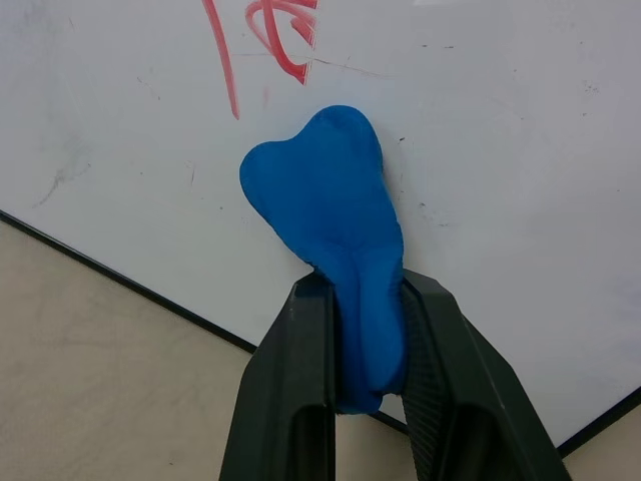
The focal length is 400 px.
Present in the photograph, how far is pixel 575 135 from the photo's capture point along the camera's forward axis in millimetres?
90

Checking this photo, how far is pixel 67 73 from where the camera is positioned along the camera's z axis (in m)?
0.115

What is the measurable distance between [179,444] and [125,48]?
12.3cm

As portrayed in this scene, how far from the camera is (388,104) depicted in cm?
9.7

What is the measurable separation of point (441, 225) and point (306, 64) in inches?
2.15

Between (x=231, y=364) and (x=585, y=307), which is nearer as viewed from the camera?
(x=585, y=307)

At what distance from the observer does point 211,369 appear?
0.145 m

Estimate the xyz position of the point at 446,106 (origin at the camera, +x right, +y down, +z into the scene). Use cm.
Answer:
(3.1, -3.2, 9.4)

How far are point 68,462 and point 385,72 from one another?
14.6 cm

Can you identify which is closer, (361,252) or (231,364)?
(361,252)

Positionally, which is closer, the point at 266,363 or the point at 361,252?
the point at 266,363

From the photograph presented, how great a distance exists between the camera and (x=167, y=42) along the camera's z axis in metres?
0.104

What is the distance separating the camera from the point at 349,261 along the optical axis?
0.090 m

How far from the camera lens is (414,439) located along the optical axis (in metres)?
0.074

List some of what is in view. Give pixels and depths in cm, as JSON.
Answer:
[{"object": "red marker drawings", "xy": [262, 41], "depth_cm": 9.9}, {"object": "black-framed white rectangular whiteboard", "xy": [521, 150], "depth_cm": 9.5}, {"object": "bright blue bone-shaped eraser", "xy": [336, 246], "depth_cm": 9.3}]

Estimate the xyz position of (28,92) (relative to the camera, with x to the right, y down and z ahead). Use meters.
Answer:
(-0.088, -0.045, 0.120)

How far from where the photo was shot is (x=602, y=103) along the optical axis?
3.39 inches

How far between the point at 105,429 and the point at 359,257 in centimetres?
10.4
